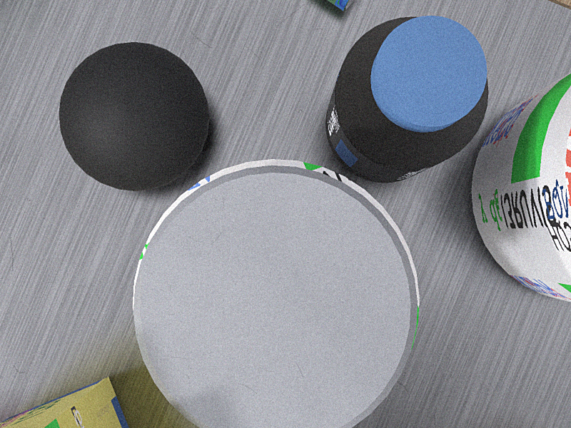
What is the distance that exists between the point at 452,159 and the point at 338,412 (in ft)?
0.519

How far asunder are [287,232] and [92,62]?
0.123 meters

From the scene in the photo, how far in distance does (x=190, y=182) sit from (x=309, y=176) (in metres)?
0.136

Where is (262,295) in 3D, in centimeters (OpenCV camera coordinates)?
(-0.6, 2.0, 22.9)

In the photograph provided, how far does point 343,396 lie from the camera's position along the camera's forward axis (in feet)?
0.749

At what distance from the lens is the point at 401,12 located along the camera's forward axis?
0.361m

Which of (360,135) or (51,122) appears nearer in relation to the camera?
(360,135)

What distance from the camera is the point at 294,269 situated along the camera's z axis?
0.229 metres

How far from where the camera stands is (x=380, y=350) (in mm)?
229

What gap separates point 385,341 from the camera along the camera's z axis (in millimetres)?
229

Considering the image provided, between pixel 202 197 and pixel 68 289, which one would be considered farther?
pixel 68 289

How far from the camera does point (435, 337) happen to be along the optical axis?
0.358m

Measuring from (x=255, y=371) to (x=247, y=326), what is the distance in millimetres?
11

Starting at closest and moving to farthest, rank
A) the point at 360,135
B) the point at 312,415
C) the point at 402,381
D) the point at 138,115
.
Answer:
the point at 312,415
the point at 360,135
the point at 138,115
the point at 402,381

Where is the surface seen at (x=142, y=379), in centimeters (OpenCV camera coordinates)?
(-5.6, 6.4, 35.7)

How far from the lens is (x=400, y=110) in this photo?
24.5 cm

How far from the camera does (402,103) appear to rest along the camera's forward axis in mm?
245
